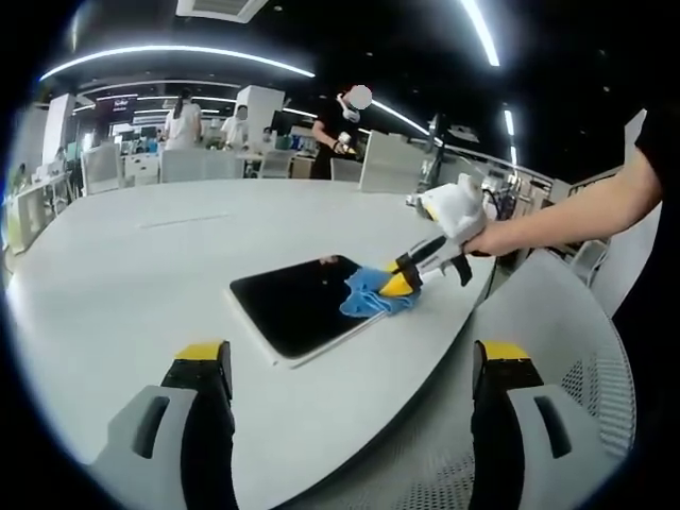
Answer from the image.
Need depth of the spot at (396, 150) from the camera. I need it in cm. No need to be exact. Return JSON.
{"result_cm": 135}
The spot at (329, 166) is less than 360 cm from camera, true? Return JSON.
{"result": true}
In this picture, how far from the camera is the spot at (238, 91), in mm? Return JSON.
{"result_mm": 4929}
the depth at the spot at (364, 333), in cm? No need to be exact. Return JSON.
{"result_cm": 27}
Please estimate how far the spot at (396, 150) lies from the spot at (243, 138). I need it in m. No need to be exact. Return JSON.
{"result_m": 3.37}
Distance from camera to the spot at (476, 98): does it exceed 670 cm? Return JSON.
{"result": false}
